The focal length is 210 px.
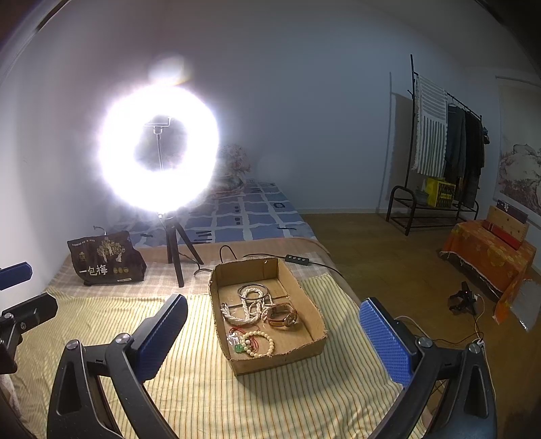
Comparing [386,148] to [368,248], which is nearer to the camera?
[368,248]

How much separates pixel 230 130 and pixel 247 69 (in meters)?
0.569

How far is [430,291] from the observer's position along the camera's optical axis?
35.58 inches

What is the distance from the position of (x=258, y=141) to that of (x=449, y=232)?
2.131 m

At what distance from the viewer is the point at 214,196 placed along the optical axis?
4.044 feet

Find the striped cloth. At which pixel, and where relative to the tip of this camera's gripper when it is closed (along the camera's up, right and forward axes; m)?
[189,388], offset (-0.214, -0.136, 0.121)

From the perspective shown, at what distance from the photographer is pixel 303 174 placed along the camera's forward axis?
1.778 m

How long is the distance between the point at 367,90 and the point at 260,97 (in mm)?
1018

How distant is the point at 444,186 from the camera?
149.6 cm

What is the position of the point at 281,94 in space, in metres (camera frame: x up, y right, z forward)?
(1.164, 0.081, 1.430)

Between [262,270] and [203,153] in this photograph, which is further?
[262,270]

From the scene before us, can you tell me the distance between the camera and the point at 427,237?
151.1 cm

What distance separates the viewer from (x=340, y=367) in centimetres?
29.9

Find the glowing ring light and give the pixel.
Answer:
(158, 149)

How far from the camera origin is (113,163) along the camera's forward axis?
354 mm

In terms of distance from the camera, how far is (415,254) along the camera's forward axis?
1268mm

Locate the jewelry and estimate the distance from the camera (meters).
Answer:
(256,311), 0.415 meters

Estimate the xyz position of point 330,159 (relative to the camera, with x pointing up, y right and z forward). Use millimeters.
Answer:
(686, 529, 1744)

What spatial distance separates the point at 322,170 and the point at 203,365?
5.876 ft

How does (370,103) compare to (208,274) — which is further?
(370,103)

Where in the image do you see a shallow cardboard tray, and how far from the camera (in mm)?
(314, 324), 352 mm
